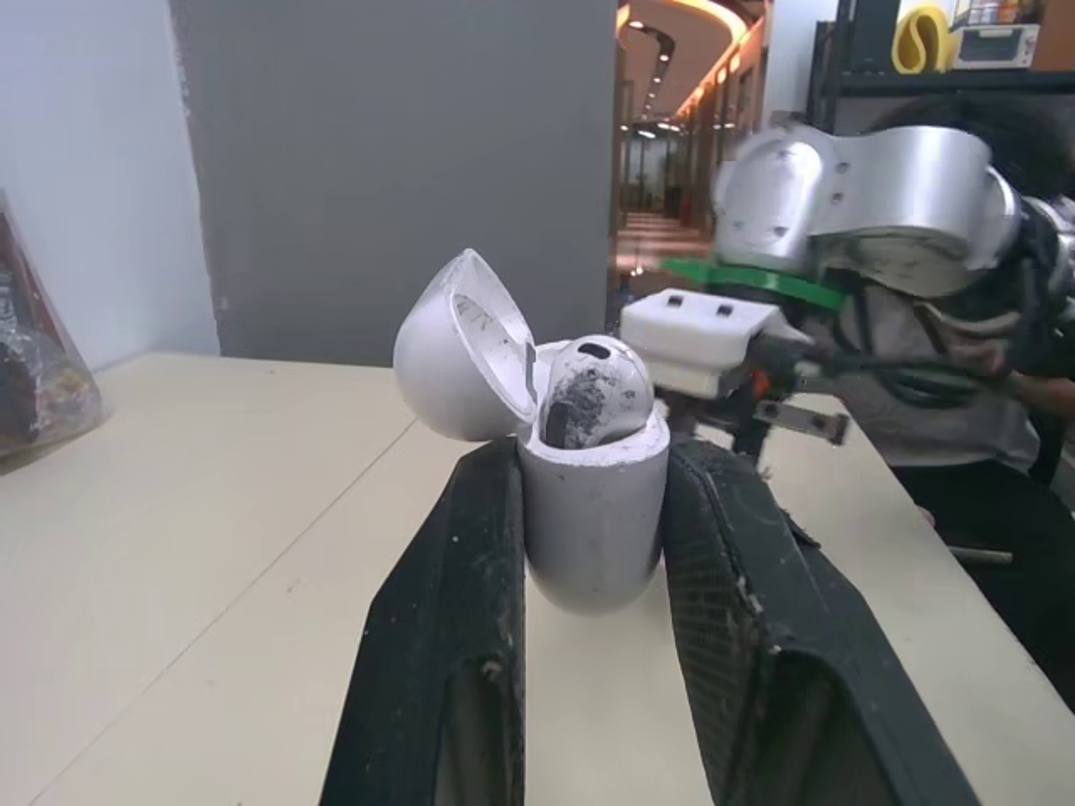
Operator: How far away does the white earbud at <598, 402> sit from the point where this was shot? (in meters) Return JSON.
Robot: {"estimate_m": 0.083}
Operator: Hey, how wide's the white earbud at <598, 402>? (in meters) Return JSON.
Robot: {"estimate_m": 0.013}
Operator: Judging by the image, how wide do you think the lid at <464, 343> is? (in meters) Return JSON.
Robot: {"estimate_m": 0.021}
